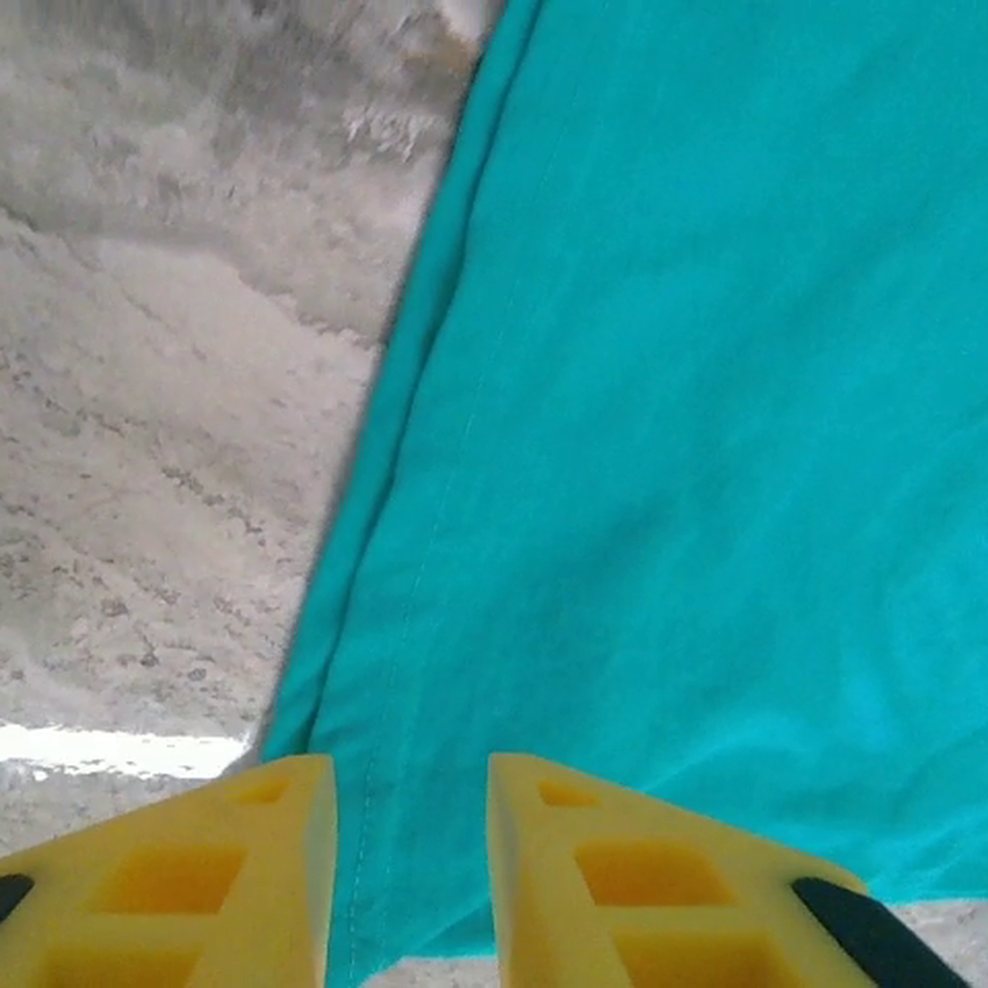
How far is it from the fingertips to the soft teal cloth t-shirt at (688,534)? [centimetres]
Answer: 9.4 cm
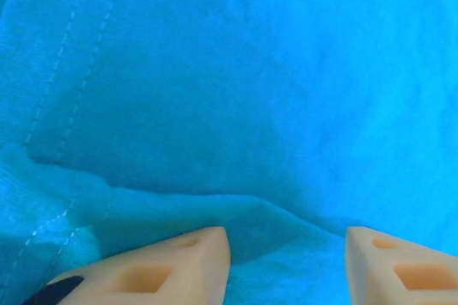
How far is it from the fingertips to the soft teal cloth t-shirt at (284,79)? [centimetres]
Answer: 4.6 cm
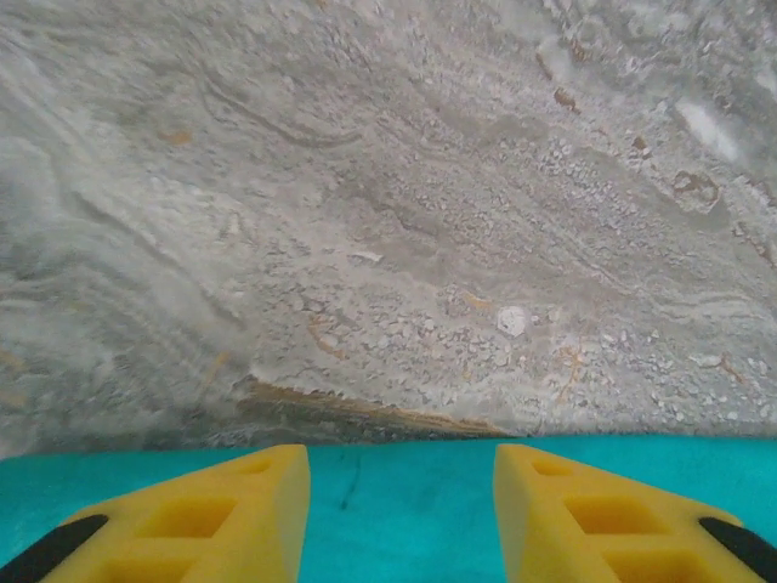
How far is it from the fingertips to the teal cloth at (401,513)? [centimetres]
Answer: 5.5 cm
